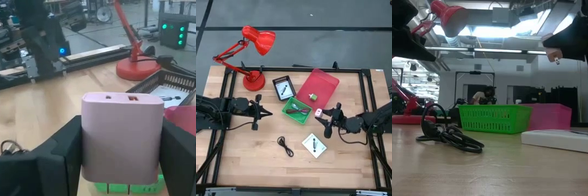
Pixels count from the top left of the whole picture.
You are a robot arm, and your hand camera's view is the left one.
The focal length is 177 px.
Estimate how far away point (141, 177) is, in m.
0.09
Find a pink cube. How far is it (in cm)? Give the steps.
Location: (122, 137)
Endpoints: (118, 183), (123, 93)
Size in pixels = √((123 - 118)² + (183 - 93)²) = 90 px
Real size ≈ 4.7 cm
Distance from the camera = focal length × real size / size in pixels = 177 × 4.7 / 90 = 9.2 cm
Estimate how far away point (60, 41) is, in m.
0.35
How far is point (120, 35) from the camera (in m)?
4.01
